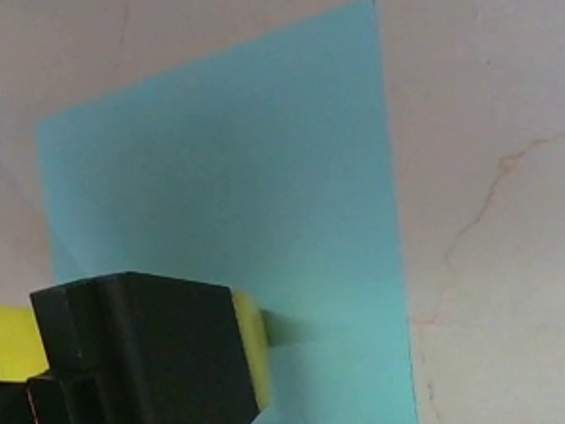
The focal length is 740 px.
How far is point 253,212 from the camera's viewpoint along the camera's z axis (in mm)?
236

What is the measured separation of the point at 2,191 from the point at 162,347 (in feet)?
0.72

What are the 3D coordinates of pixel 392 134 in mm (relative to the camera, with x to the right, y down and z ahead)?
(29, -20, 194)

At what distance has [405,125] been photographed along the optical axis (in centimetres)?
19.1

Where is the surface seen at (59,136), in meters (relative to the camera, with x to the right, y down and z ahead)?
(-0.094, -0.031, 0.321)

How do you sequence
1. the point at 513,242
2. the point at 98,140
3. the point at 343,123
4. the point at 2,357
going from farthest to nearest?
the point at 98,140 → the point at 2,357 → the point at 343,123 → the point at 513,242

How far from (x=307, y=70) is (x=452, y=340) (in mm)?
86

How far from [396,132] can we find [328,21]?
0.04m

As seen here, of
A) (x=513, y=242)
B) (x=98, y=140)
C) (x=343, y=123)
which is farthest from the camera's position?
(x=98, y=140)

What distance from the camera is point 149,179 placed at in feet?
0.91

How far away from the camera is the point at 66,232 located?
0.33m

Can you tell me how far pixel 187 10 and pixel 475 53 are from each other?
11.2 cm

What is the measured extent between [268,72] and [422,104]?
57 mm

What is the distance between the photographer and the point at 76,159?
314mm

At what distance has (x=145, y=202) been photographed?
279 millimetres

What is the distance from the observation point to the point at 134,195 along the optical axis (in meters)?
0.28

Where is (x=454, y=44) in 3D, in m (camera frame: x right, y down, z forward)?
(0.041, -0.040, 0.179)

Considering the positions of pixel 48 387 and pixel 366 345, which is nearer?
pixel 48 387

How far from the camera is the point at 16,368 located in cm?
24.3

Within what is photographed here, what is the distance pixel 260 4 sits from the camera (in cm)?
22.6

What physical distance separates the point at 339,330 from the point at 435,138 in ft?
0.21

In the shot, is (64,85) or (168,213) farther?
(64,85)

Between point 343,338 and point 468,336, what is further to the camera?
point 343,338
